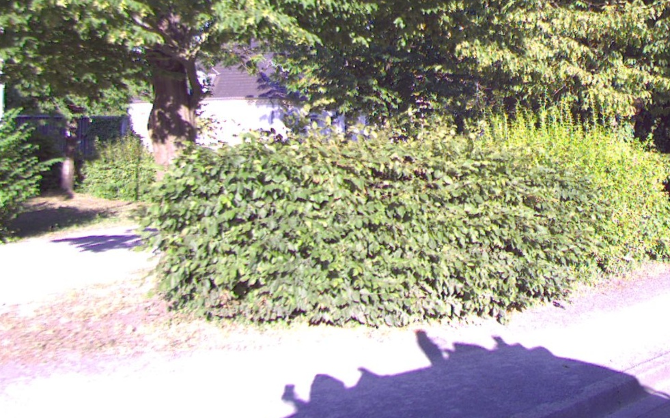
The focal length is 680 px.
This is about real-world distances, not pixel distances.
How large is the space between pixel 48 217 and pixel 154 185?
1038 cm

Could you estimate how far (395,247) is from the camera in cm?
542

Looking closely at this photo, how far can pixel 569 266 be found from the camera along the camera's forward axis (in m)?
7.34

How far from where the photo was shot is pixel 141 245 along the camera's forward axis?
5.37m

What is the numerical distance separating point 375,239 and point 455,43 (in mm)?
2694

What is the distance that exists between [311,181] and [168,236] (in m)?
1.13

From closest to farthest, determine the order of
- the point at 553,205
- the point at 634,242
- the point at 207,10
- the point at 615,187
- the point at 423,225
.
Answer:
the point at 207,10 → the point at 423,225 → the point at 553,205 → the point at 615,187 → the point at 634,242

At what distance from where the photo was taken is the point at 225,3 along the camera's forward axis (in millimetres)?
4074

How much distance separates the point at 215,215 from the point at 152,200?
46 cm

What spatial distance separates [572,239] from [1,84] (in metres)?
4.92

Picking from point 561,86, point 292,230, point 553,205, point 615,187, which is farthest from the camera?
point 561,86

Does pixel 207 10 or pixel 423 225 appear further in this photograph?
pixel 423 225

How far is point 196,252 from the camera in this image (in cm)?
533

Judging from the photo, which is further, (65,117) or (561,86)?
(65,117)

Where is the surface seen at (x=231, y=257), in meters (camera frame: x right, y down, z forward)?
(-0.75, 0.34, 5.23)

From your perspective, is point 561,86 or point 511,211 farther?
point 561,86

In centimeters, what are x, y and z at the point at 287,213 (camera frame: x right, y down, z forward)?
(-33, 3, 504)

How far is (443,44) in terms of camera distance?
22.9ft

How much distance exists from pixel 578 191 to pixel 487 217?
1.31 m

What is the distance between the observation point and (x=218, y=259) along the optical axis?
5.38m

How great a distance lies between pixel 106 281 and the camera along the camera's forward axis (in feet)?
26.2

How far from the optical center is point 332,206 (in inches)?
200

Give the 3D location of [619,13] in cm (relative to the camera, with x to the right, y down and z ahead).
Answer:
(364, -240, 817)
